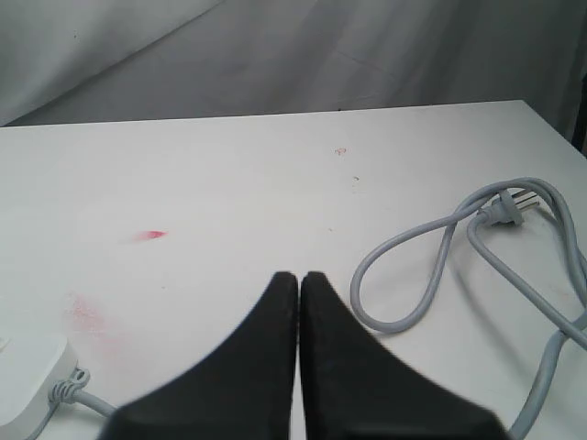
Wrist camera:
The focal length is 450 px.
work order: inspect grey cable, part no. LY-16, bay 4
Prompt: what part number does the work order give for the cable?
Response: LY-16

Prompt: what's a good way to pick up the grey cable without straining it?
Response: grip it gently, don't yank it

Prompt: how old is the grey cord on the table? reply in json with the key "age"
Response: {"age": "can't tell from the photo"}

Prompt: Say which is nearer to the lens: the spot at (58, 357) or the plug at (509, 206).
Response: spot at (58, 357)

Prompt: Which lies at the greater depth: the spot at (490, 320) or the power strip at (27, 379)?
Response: spot at (490, 320)

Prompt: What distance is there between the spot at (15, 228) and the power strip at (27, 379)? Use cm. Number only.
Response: 23.8

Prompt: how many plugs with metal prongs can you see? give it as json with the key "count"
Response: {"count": 1}

